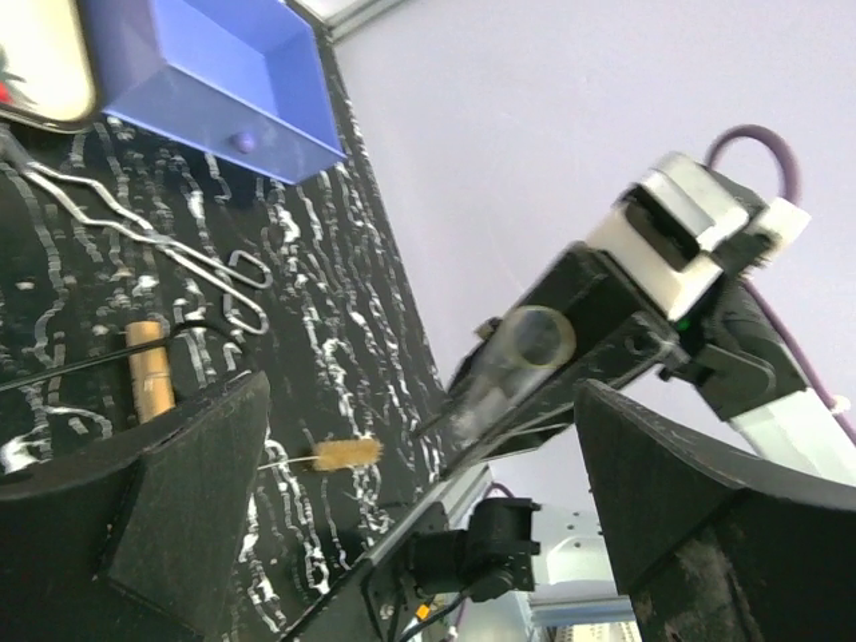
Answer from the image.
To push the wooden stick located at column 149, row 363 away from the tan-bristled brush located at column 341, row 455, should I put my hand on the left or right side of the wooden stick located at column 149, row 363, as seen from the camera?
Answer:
Right
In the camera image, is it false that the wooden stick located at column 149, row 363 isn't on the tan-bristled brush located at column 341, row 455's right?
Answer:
No
